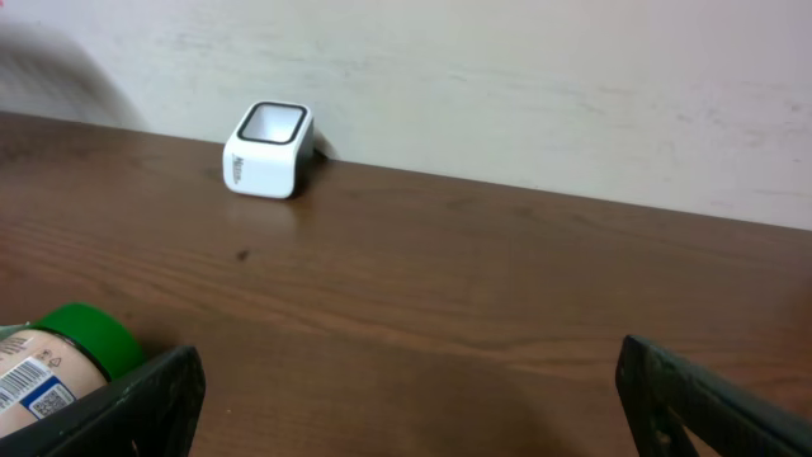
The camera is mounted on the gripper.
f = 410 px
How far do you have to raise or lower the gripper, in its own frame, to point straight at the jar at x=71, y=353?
7.8cm down

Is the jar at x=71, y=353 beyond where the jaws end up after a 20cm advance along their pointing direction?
no

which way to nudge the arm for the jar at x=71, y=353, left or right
left

